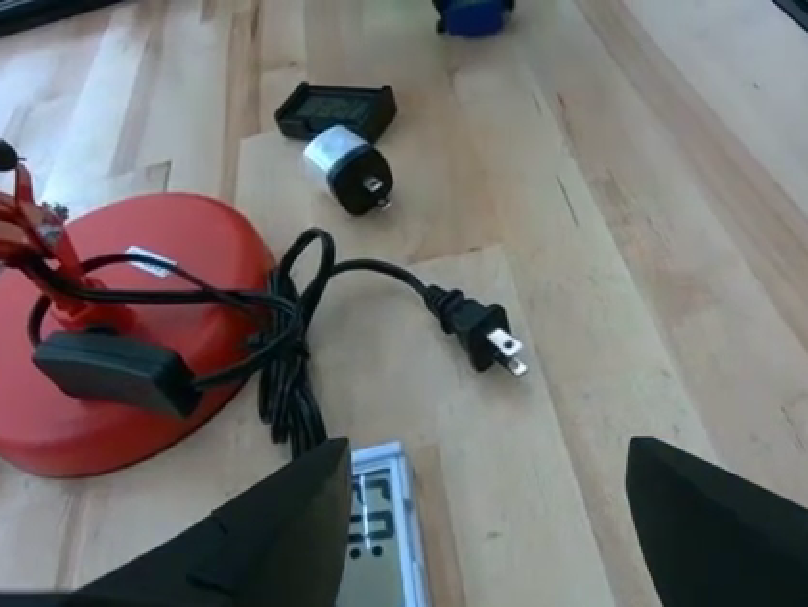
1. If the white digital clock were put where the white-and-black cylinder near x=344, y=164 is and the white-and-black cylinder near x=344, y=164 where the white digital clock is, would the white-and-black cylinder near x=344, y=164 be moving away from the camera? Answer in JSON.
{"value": "no"}
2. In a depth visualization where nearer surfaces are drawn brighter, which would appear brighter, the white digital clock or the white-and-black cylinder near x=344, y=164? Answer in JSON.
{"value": "the white digital clock"}
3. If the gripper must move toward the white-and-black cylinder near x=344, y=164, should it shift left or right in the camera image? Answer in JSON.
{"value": "left"}
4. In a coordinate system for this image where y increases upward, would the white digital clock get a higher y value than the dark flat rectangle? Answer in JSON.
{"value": "no"}
